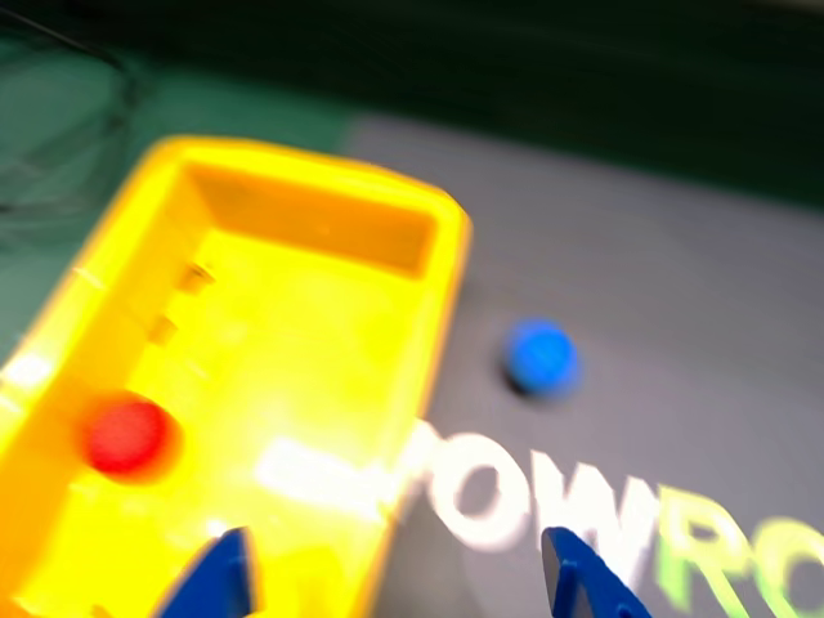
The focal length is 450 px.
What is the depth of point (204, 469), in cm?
19.3
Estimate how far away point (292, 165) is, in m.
0.198
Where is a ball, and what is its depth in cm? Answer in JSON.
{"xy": [126, 434], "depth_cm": 18.5}
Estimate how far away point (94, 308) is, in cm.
17.9
